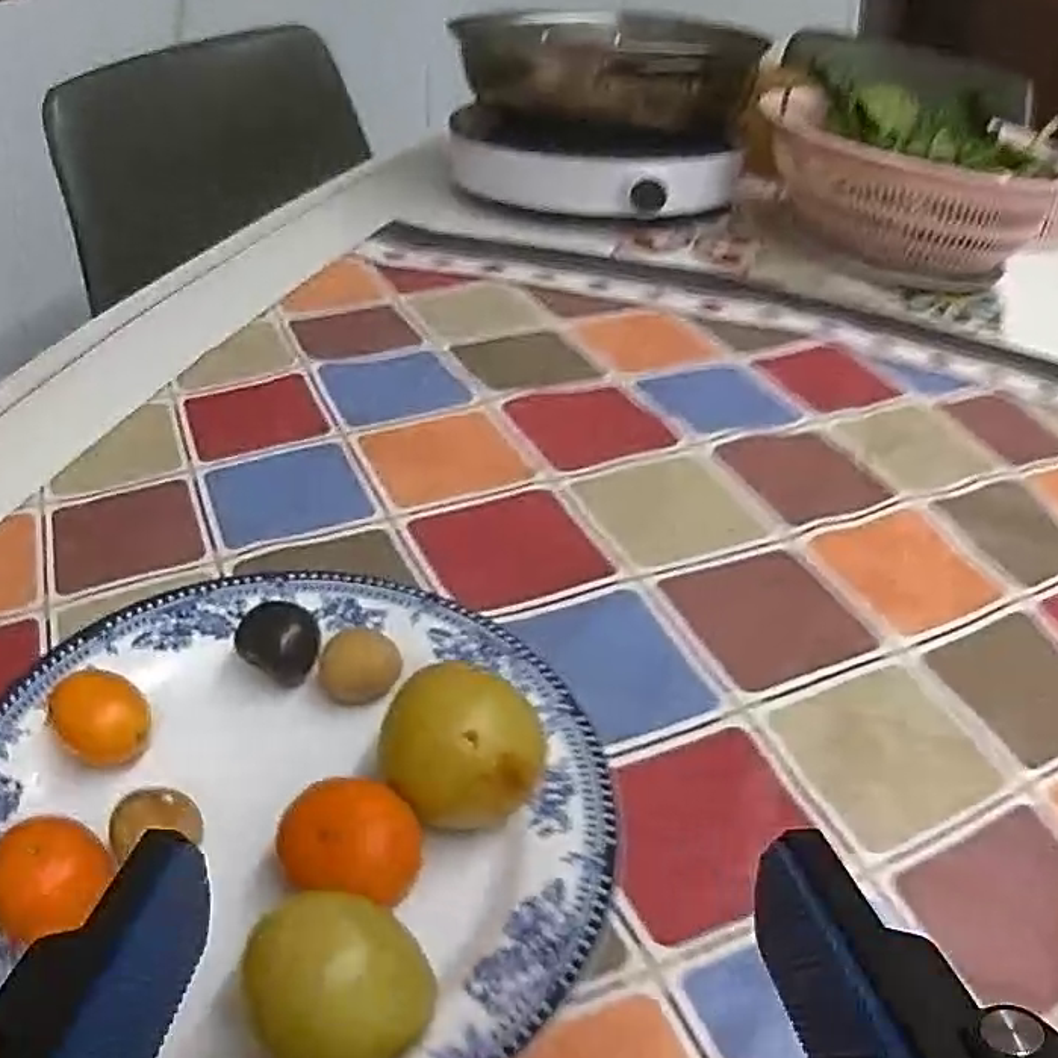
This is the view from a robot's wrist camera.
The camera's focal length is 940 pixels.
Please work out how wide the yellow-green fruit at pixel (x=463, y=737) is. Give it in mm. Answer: About 43 millimetres
